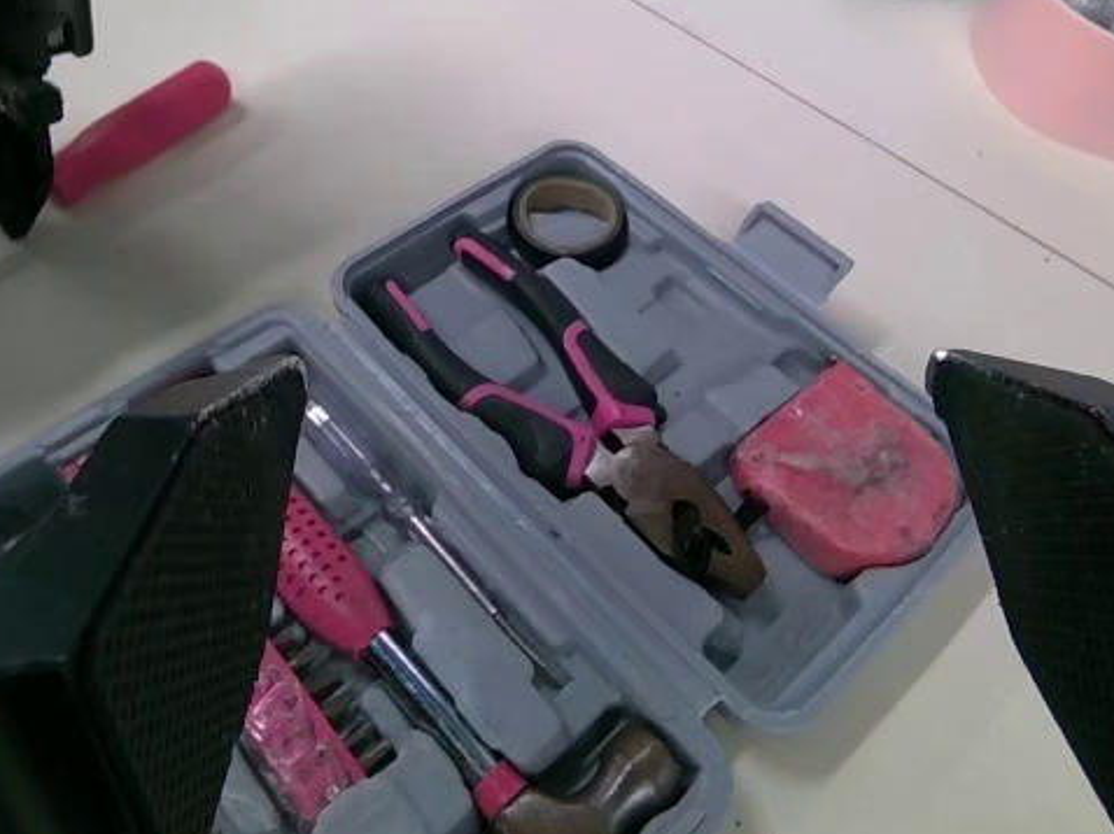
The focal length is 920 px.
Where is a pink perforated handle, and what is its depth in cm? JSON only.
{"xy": [329, 588], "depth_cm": 24.2}
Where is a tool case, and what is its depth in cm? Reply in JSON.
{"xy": [721, 322], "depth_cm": 31.1}
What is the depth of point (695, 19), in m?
0.44
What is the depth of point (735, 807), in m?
0.22
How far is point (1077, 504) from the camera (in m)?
0.07
